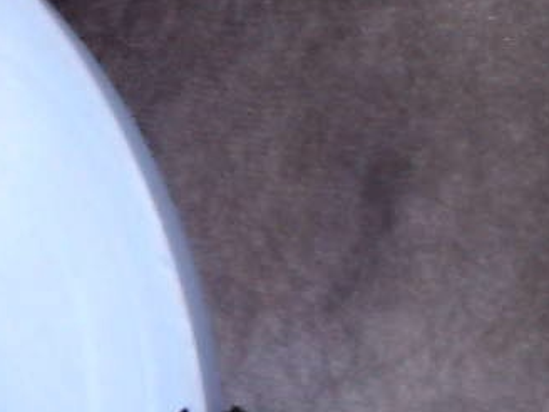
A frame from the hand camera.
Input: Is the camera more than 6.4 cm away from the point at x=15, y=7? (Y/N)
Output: Y.
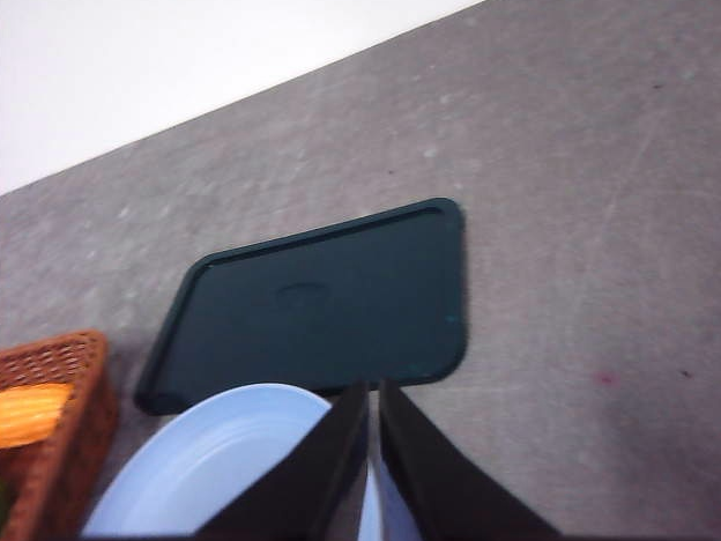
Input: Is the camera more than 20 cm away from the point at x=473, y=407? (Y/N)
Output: Y.
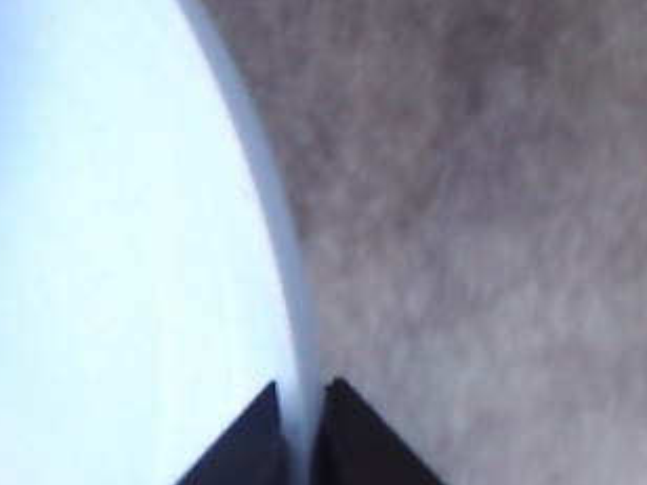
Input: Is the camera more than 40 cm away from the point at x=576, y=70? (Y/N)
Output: N.
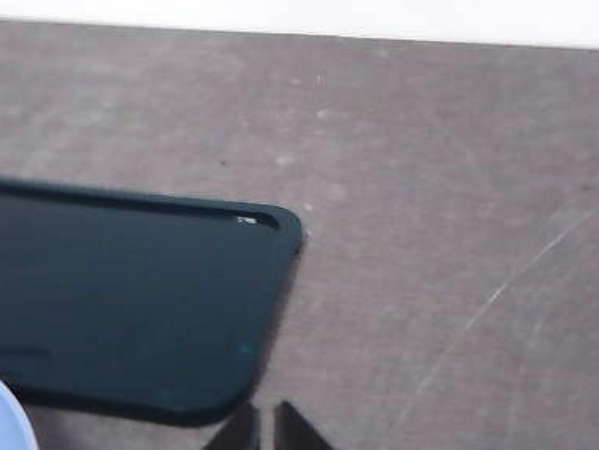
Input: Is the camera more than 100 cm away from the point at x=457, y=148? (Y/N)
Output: N.
